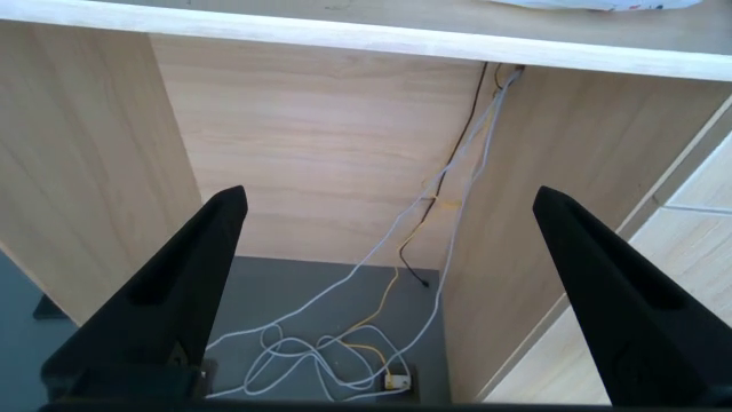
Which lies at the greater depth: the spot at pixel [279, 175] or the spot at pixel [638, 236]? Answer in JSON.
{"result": "spot at pixel [279, 175]"}
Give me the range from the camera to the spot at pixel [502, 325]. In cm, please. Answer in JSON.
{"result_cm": 76.8}
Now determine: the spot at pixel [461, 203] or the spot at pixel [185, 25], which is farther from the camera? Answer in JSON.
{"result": "spot at pixel [461, 203]"}
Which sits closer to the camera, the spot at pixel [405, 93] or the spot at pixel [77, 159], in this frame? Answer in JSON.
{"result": "spot at pixel [77, 159]"}
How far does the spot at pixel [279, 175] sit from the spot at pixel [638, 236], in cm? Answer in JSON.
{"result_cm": 83.8}
